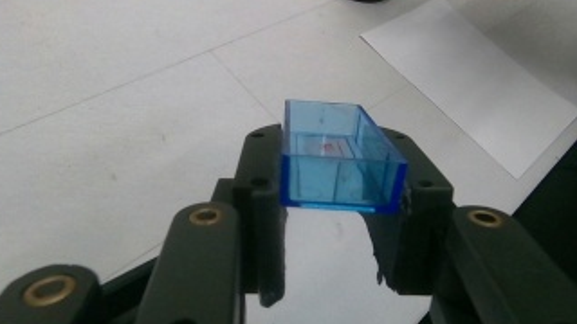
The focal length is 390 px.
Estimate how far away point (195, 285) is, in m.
0.063
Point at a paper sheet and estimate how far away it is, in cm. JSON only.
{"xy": [509, 110], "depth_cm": 28.7}
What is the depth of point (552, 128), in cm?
28.8
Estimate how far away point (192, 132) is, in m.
0.215
